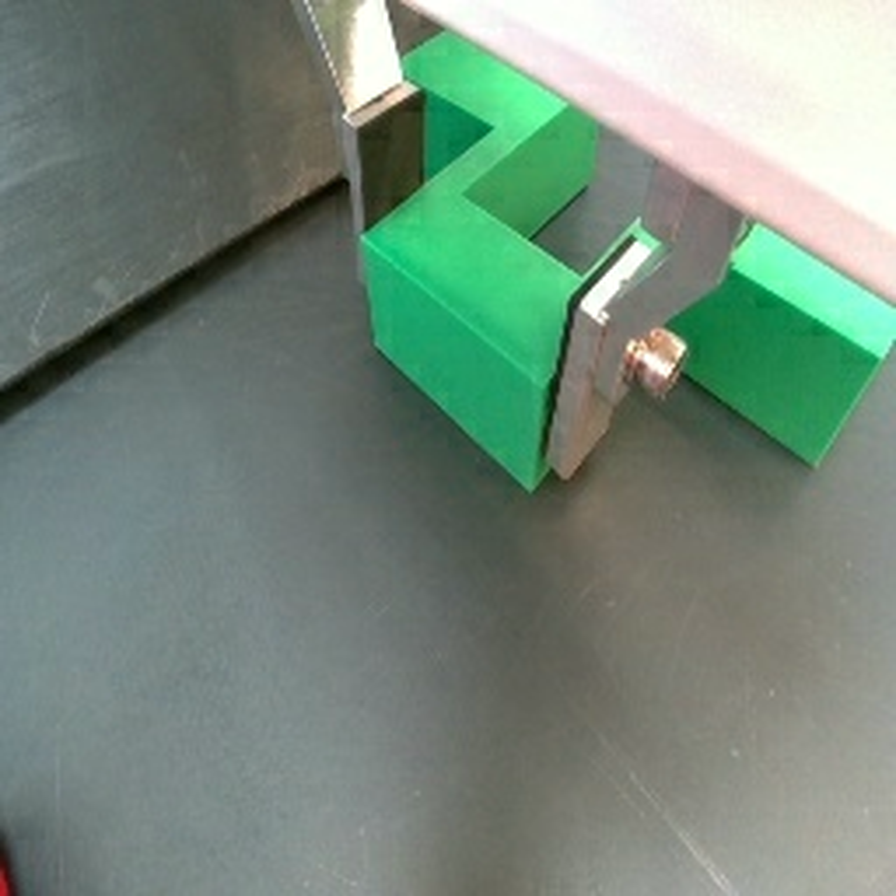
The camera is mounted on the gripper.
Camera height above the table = 11.4 centimeters
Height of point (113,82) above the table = 4.3 centimeters
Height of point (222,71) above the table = 3.7 centimeters
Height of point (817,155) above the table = 8.3 centimeters
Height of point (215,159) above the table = 2.4 centimeters
